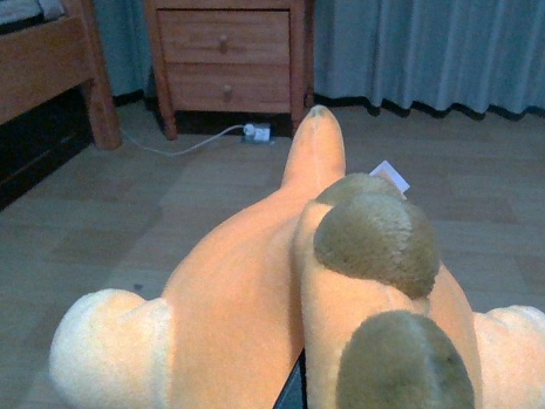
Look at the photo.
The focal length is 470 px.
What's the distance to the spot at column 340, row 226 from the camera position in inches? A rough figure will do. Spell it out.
Three inches
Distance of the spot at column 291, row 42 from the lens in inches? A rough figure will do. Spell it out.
Fifty-five inches
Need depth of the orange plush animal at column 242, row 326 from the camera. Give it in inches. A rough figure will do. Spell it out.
Five inches
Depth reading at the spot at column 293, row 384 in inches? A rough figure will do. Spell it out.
Three inches
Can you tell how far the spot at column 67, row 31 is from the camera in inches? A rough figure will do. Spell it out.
Fifty inches
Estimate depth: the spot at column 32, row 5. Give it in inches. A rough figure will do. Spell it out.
Forty-seven inches
